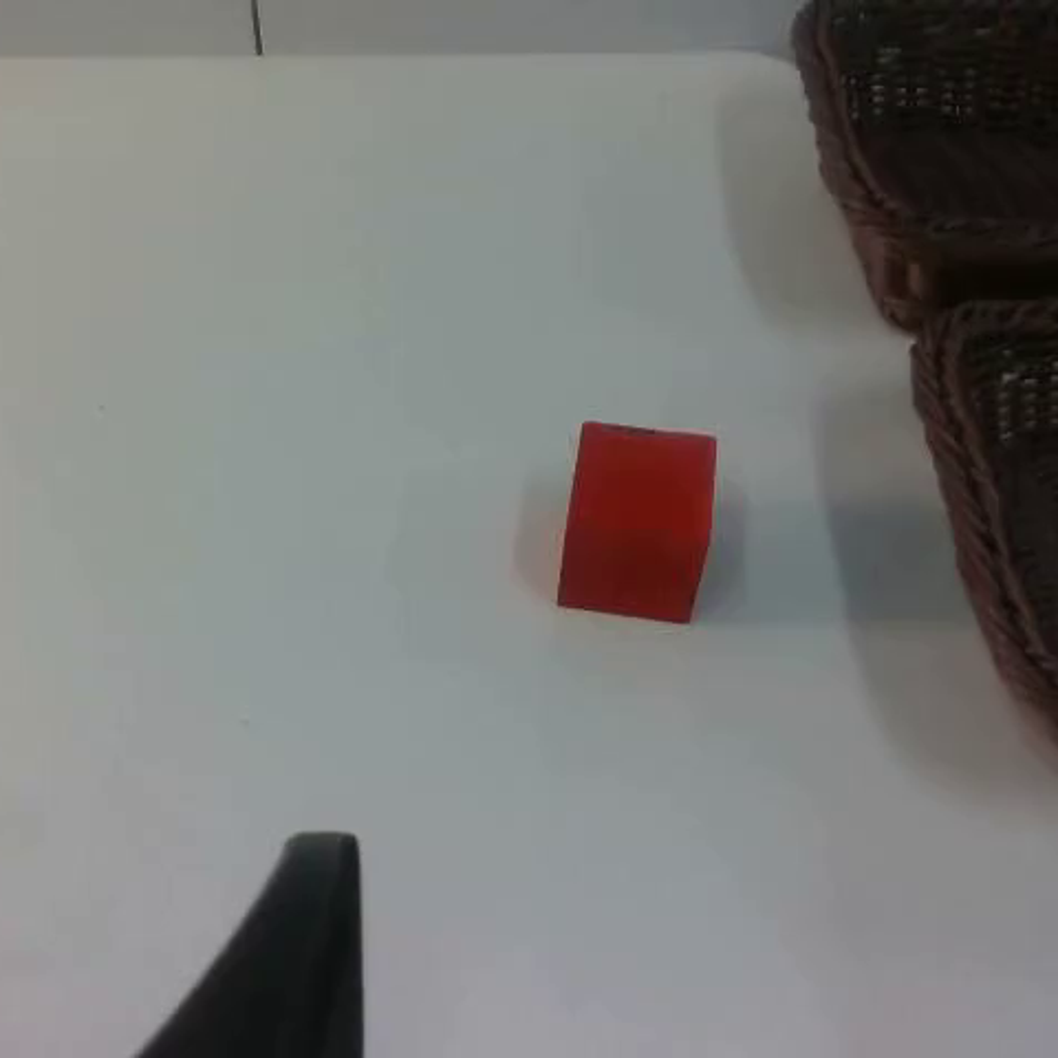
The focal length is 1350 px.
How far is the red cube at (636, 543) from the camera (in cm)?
48.3
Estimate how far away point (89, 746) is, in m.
0.461
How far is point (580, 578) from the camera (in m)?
0.481
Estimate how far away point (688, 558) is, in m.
0.461
